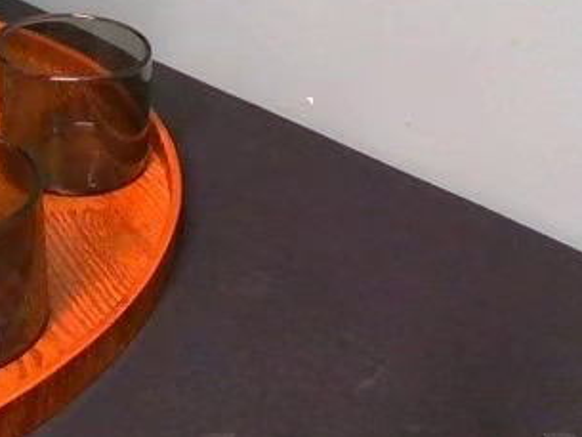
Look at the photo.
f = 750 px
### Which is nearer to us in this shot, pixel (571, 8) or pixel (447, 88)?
Pixel (571, 8)

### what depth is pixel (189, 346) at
Around 289mm

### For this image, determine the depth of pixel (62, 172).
Around 338mm

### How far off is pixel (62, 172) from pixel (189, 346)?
Around 104mm

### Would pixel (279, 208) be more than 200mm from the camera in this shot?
Yes

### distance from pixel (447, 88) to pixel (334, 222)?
Around 96mm

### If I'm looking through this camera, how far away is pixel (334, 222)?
Around 368mm

